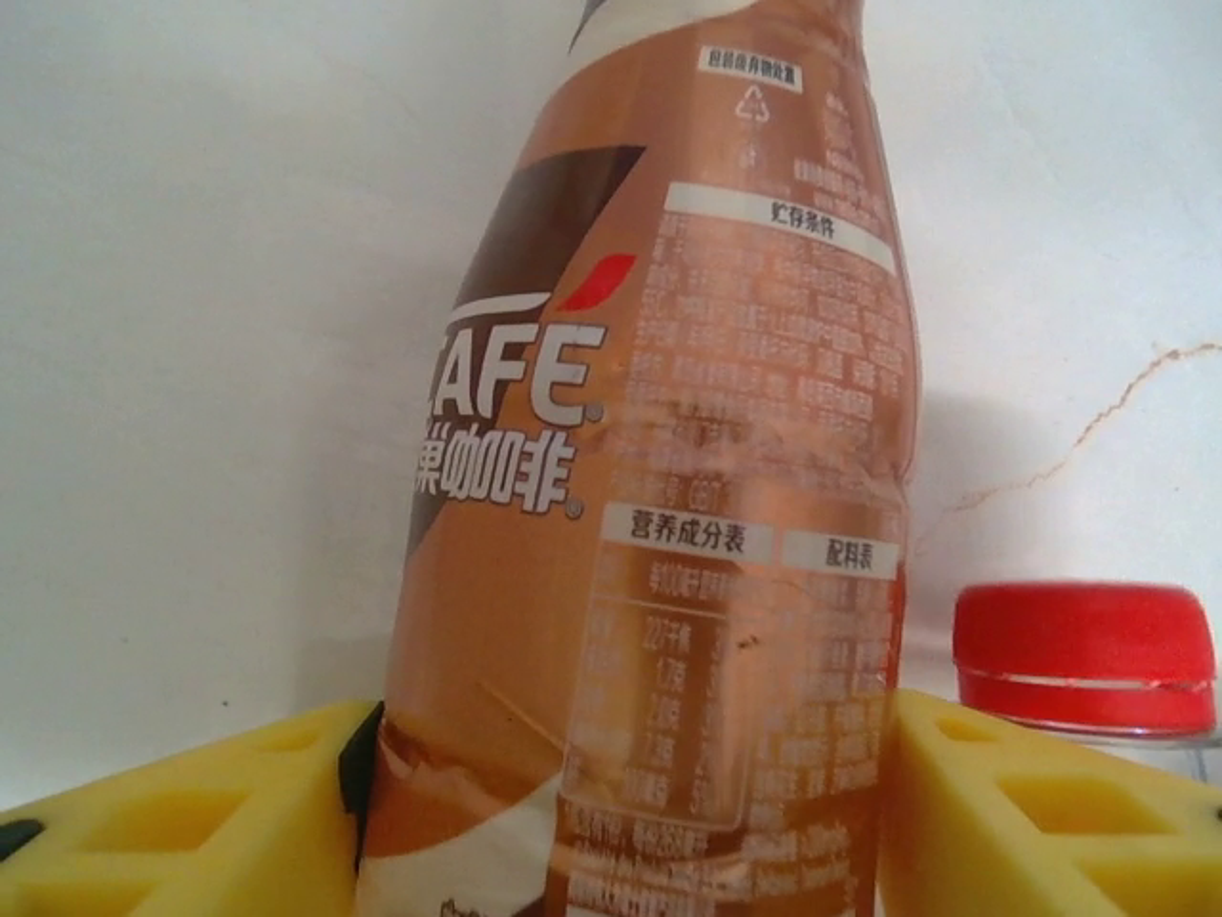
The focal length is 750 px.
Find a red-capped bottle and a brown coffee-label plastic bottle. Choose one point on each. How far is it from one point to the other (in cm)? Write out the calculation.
Red-capped bottle: pixel (1083, 656), depth ≈ 8.3 cm
Brown coffee-label plastic bottle: pixel (669, 442), depth ≈ 6.6 cm
Difference across the image ≈ 5.3 cm
Depth difference = 8.3 - 6.6 = 1.7 cm
Total distance = sqrt(difference across the image^2 + depth difference^2) = sqrt(5.3^2 + 1.7^2) = 5.6 cm
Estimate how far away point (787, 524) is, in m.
0.065
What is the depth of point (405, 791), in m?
0.069
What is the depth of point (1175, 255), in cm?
13.8
